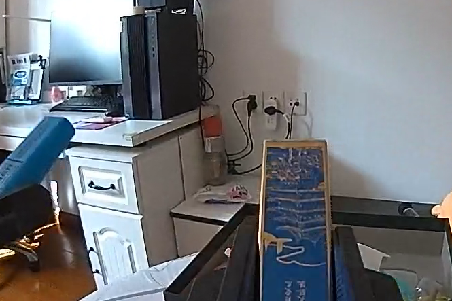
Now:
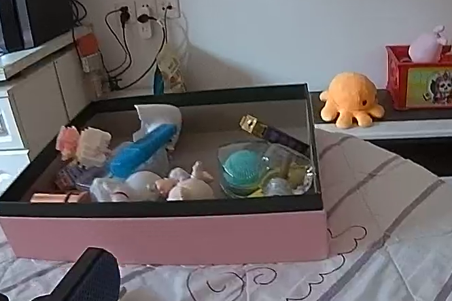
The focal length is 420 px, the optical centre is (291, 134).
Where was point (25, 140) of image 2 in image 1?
[141, 206]
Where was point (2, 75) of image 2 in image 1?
[129, 142]
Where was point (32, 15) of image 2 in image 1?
[163, 88]
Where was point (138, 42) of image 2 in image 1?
[262, 132]
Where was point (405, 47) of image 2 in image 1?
out of view
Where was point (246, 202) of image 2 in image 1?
out of view
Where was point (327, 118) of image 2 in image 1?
hidden
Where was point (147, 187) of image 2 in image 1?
out of view
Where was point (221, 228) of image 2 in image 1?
out of view
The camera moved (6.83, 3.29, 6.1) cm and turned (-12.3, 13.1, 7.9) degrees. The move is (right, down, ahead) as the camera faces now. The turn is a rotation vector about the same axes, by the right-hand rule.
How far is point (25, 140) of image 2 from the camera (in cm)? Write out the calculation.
In image 1: (141, 206)
Lens distortion: too large to triangulate
Depth ≈ 106.3 cm
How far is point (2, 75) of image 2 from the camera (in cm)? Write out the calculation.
In image 1: (129, 142)
Lens distortion: too large to triangulate
Depth ≈ 96.2 cm
